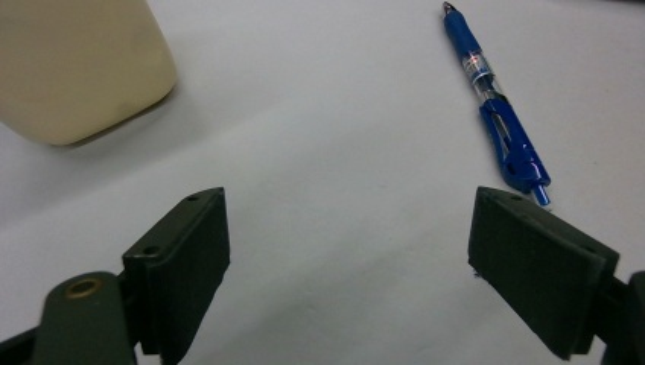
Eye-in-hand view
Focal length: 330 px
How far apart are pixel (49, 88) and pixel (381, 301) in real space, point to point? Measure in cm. 16.7 centimetres.
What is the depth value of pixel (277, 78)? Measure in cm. 19.6 centimetres.
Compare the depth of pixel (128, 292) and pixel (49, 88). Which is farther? Pixel (49, 88).
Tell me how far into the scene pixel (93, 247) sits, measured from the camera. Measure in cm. 14.3 centimetres.
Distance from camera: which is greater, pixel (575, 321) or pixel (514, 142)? Pixel (514, 142).
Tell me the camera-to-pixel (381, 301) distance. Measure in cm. 12.5 centimetres.
